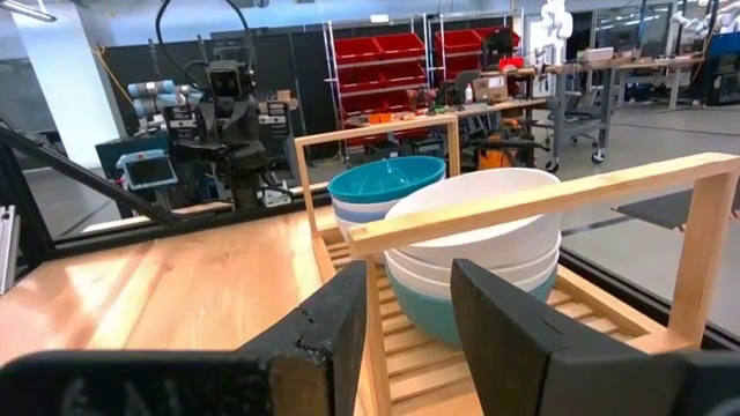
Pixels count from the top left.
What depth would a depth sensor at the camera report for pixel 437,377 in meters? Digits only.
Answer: 0.30
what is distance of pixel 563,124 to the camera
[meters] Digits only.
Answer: 3.58
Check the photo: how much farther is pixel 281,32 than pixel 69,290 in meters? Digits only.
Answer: 3.80
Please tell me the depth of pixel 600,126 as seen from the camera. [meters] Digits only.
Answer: 3.59
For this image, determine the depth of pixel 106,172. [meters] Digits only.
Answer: 2.42
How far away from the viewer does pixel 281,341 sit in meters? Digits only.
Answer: 0.06
